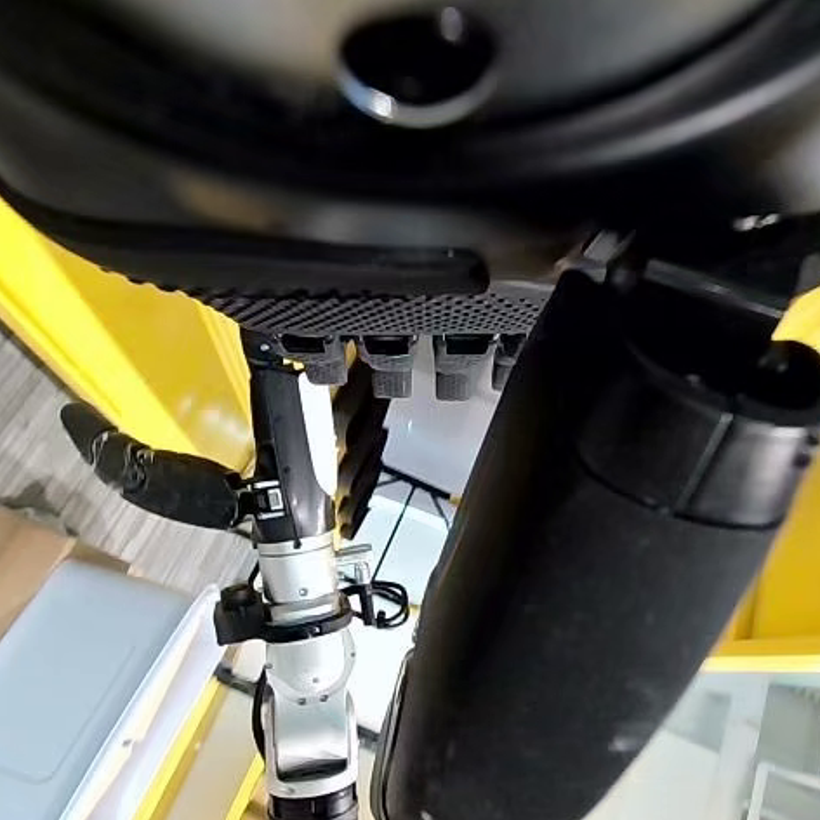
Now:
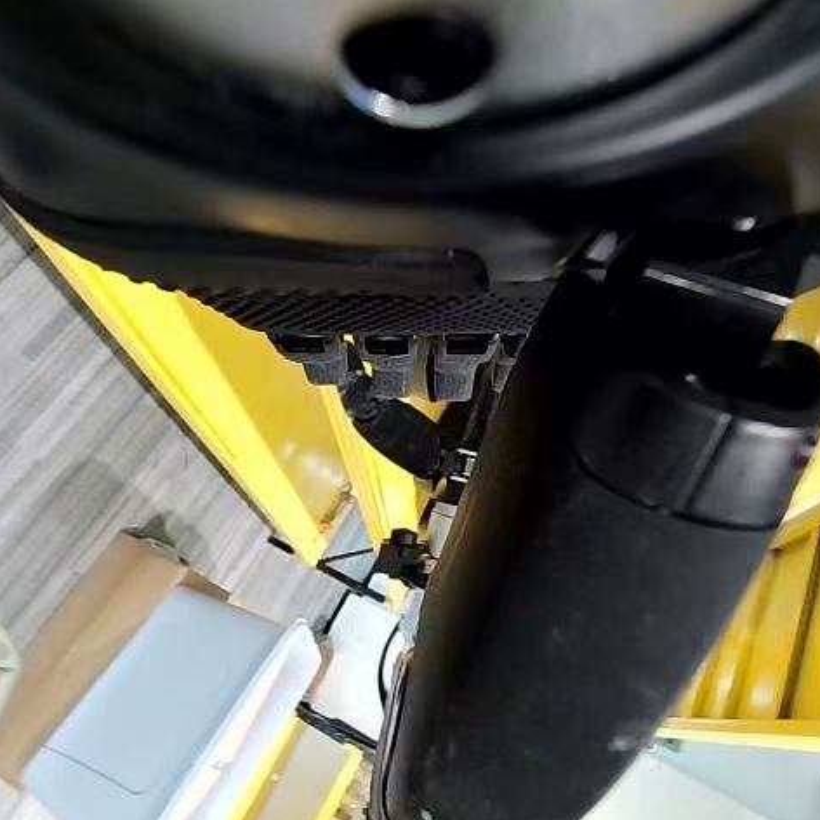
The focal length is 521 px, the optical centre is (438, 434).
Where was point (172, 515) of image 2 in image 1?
[53, 480]
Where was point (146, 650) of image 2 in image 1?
[35, 630]
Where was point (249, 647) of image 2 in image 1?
[156, 616]
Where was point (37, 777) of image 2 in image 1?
out of view
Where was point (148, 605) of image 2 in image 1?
[32, 582]
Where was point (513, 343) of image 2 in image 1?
on the gripper
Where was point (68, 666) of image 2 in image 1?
out of view
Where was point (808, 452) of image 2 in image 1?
on the gripper
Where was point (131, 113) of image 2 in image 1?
on the gripper
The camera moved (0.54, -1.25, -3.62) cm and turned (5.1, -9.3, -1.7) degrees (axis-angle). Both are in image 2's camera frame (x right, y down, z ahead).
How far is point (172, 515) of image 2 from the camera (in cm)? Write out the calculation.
Match in image 1: (53, 480)
Lens distortion: small
Without the rotation = (53, 480) rotated by (-5.1, 9.3, 1.7) degrees = (166, 511)
Parallax in x = 166 - 172 = -6 px, too small to triangulate
Depth by eye ≈ 147.7 cm
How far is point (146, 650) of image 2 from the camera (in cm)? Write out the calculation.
Match in image 1: (35, 630)
Lens distortion: small
Without the rotation = (35, 630) rotated by (-5.1, 9.3, 1.7) degrees = (139, 651)
Parallax in x = 139 - 146 = -7 px, too small to triangulate
Depth by eye ≈ 103.1 cm
